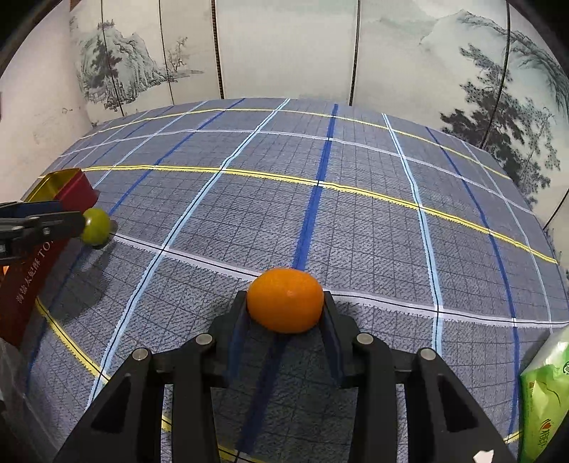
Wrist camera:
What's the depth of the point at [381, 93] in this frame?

0.543 m, roughly.

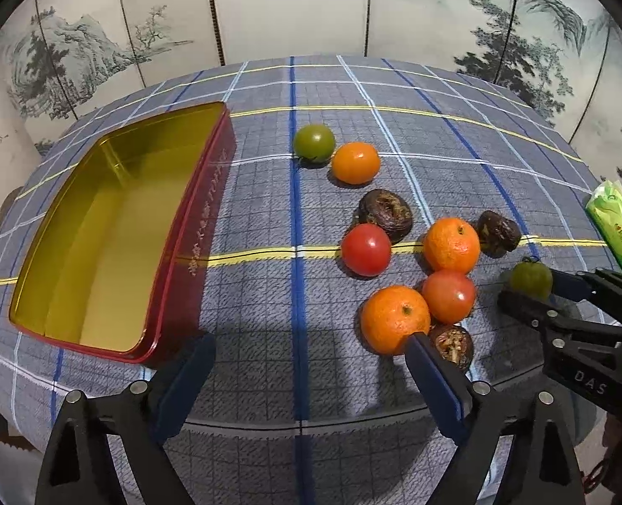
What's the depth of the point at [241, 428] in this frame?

0.111 m, roughly.

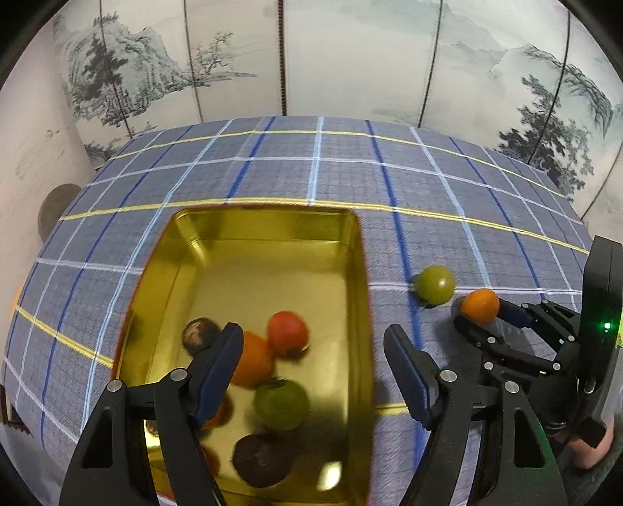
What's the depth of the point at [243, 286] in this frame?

0.211 m, roughly.

